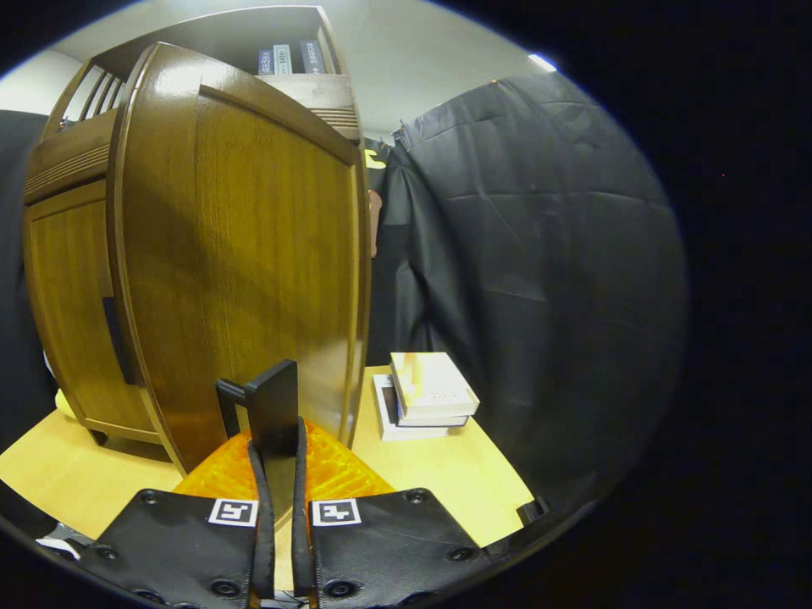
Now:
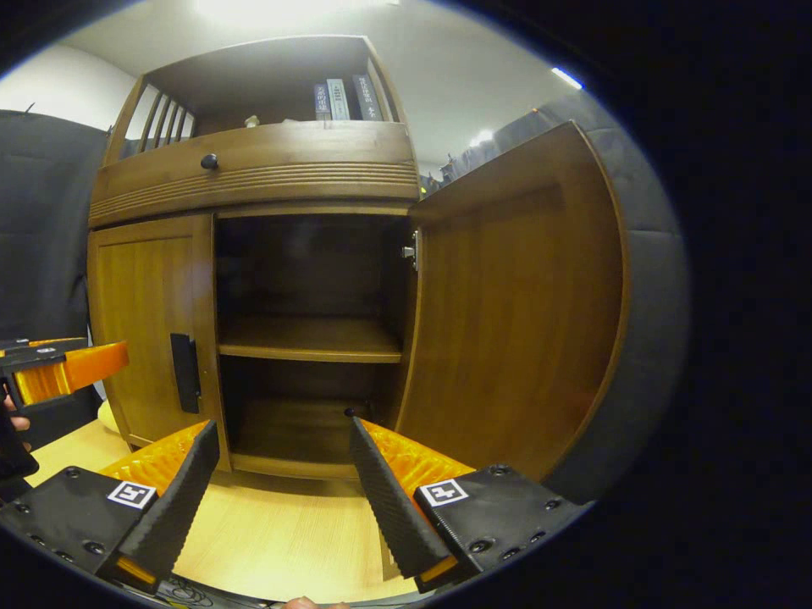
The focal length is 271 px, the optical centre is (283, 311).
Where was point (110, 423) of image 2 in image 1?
[67, 410]
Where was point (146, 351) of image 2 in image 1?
[83, 325]
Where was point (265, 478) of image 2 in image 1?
hidden
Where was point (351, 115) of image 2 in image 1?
[294, 73]
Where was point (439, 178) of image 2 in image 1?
[391, 142]
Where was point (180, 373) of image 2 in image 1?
[117, 343]
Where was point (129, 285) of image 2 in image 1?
[62, 255]
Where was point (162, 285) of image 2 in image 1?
[93, 251]
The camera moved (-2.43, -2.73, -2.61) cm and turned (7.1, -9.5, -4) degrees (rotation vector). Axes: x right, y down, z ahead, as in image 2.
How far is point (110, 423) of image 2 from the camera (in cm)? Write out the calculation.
Same point in image 1: (67, 410)
Lens distortion: too large to triangulate
Estimated depth ≈ 58.1 cm
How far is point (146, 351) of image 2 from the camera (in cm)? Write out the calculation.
Same point in image 1: (83, 325)
Lens distortion: too large to triangulate
Estimated depth ≈ 40.8 cm
